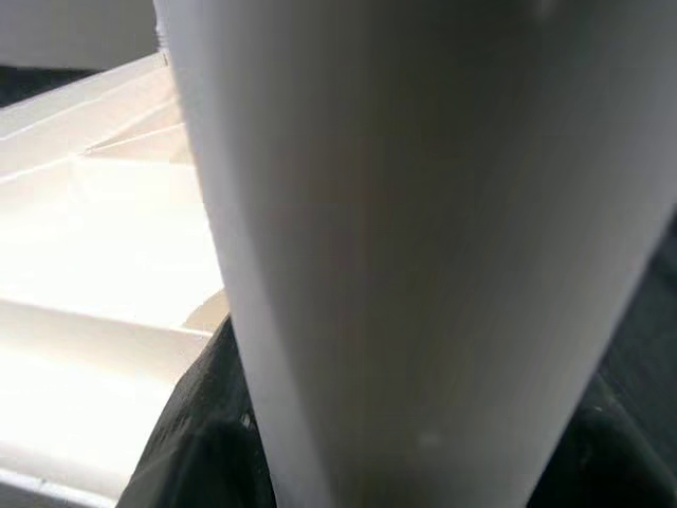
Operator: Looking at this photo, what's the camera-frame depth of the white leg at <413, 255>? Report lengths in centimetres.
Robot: 4.8 centimetres
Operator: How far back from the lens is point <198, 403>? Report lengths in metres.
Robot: 0.060 metres
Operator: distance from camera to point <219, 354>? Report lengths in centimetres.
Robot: 6.8 centimetres
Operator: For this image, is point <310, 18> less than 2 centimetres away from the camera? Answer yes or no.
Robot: no
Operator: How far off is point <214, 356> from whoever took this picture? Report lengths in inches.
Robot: 2.7 inches
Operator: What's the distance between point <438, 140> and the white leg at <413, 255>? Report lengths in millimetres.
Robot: 13 millimetres
